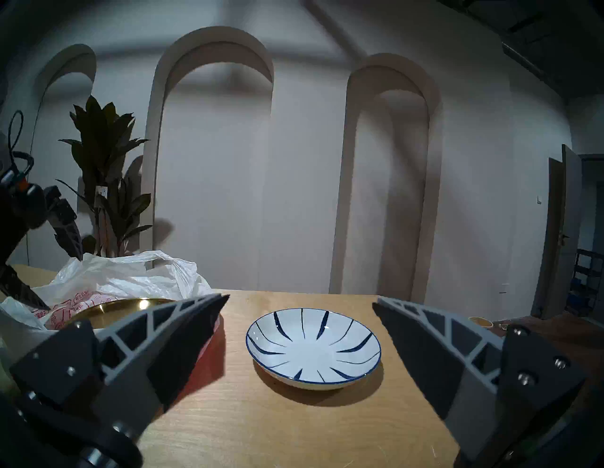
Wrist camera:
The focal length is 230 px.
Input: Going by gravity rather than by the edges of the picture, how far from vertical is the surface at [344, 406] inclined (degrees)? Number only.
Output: 90
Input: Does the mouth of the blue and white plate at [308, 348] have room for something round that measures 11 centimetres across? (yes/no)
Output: yes
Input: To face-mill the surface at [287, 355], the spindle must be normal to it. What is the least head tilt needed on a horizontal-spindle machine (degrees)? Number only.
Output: 87
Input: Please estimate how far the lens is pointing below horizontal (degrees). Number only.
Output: 6
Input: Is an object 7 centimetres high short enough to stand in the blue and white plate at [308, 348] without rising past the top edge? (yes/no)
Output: no
